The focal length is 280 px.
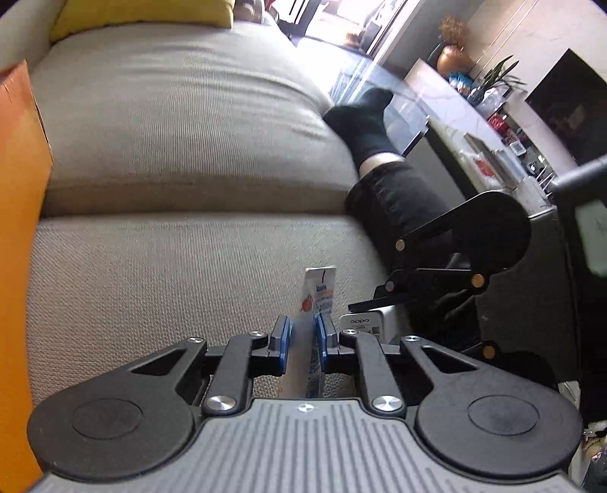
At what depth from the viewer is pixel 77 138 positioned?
0.185 meters

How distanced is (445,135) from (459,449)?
29.71 inches

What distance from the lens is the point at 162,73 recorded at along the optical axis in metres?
0.266

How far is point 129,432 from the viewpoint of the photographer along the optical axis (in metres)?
0.045

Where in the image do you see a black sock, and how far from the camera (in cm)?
(368, 117), 36.6 cm

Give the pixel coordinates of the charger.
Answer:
(364, 324)

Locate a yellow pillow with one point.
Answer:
(144,11)

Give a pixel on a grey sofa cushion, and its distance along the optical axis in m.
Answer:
(182, 125), 0.238 m

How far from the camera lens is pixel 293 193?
28.4cm

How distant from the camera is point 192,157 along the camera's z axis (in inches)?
9.12

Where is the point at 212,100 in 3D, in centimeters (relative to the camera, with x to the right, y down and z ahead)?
(-9.8, -18.2, 27.3)

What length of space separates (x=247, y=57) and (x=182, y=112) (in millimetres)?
205

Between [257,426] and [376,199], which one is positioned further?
[376,199]

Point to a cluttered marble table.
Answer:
(466, 113)

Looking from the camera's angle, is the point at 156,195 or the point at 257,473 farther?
the point at 156,195

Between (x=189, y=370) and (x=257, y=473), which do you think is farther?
(x=189, y=370)

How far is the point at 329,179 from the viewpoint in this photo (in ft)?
0.995

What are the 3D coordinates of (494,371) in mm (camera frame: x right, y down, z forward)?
(57, 33, 65)

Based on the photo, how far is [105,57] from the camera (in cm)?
24.9

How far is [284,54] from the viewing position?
430 mm

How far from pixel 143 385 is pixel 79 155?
232 millimetres

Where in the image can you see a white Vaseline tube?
(317, 294)

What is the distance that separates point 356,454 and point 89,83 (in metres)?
0.401
